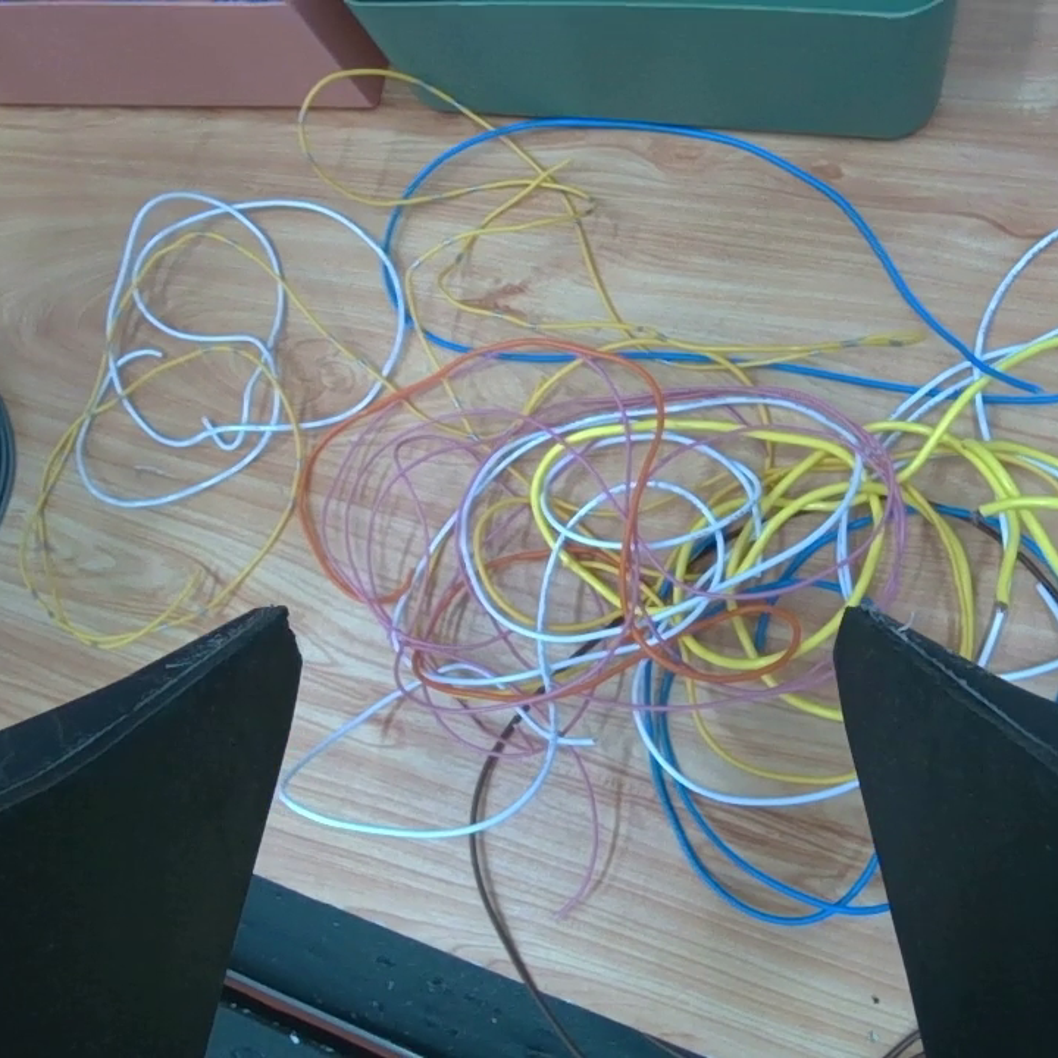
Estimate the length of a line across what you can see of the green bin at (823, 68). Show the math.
Physical size ≈ 17.1 cm
Edge pixels: (396, 69), (944, 69)
Size in the image = 944 - 396 = 548 px
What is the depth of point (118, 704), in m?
0.102
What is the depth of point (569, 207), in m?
0.317
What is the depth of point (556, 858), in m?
0.278
